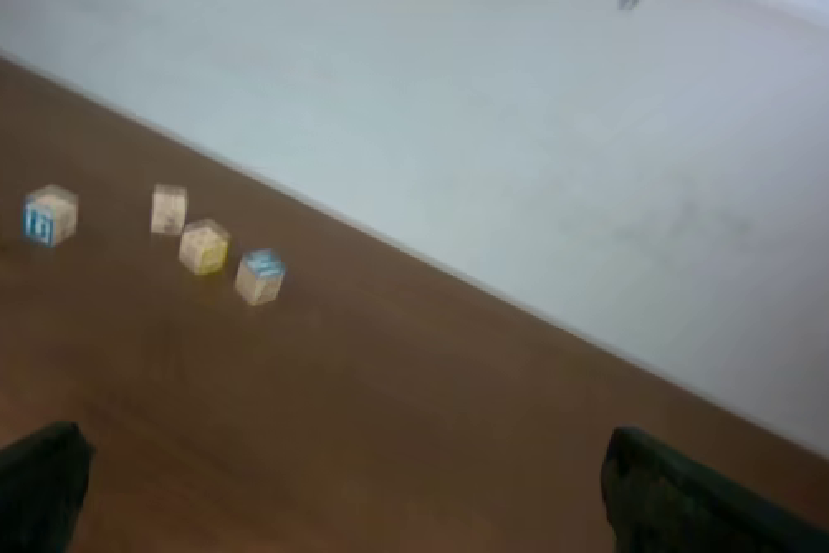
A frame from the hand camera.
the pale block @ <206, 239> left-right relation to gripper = left
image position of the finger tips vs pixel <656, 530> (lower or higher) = higher
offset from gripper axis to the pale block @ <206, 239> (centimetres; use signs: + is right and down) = (-12.8, 12.1)
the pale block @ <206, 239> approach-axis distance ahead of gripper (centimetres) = 38.0
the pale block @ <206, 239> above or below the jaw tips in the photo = above
